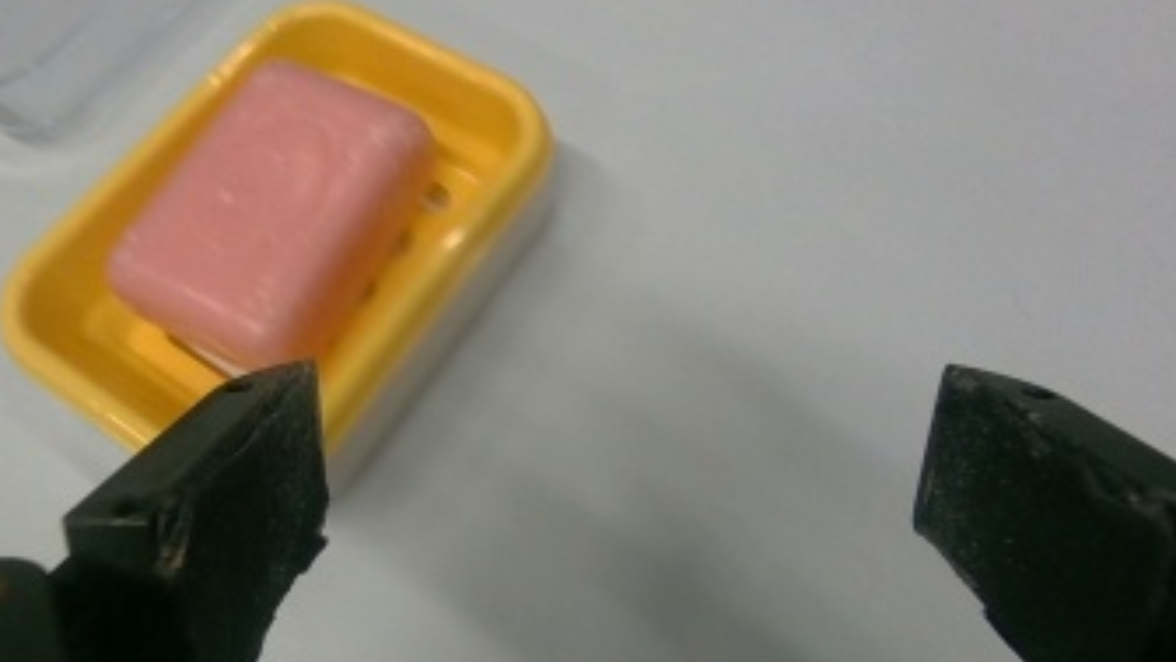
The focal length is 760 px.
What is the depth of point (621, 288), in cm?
21.7
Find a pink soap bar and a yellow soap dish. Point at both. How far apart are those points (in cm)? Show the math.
Pink soap bar: pixel (260, 239), depth ≈ 17.7 cm
Yellow soap dish: pixel (89, 348), depth ≈ 19.2 cm
Offset across the image ≈ 5.5 cm
Depth offset = 19.2 − 17.7 = 1.5 cm
Distance = √(offset across the image² + depth offset²) = √(5.5² + 1.5²) = 5.7 cm
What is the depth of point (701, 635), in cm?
18.2
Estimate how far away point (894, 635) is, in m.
0.181
